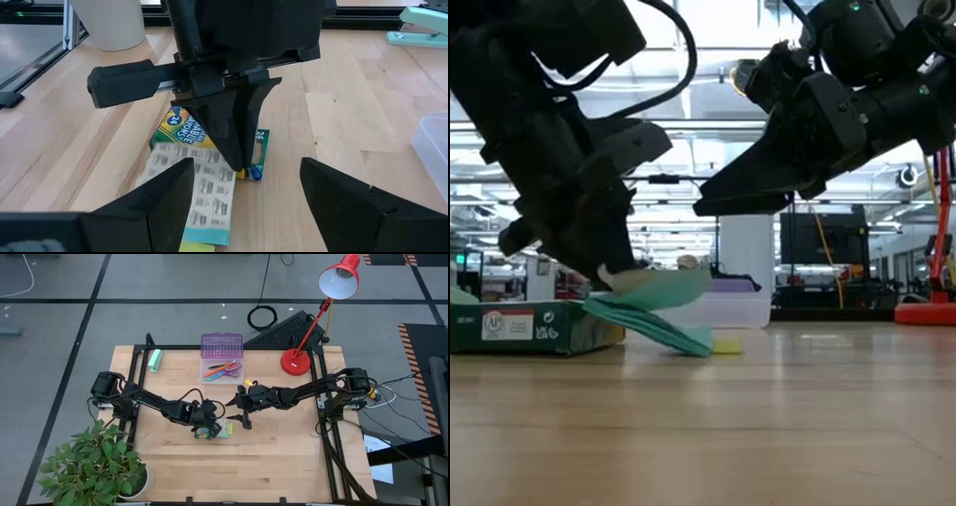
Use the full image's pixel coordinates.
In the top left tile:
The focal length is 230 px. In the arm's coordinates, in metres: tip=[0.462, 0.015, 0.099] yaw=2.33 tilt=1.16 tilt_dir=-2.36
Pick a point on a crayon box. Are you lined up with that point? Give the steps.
Crayon box: pixel (183, 129)
Spot straight below the gripper: (244, 242)
Gap right in the picture ≈ -0.056 m
Gap up in the picture ≈ 0.097 m
Picture right, in the arm's axes = (cos(yaw), sin(yaw)) = (cos(2.33), sin(2.33)) = (-0.688, 0.725)
Picture up, in the arm's axes = (-sin(yaw), cos(yaw)) = (-0.725, -0.688)
Move = gap right × picture right + gap up × picture up = -0.056 × (-0.688, 0.725) + 0.097 × (-0.725, -0.688) = (-0.032, -0.107) m
Goal = tip + move = (0.462, 0.015) + (-0.032, -0.107) = (0.430, -0.092) m
Distance to move = √((-0.032)² + (-0.107)²) = 0.112 m
Lined up (within 0.02 m)? 0.112 ≥ 0.02, so no
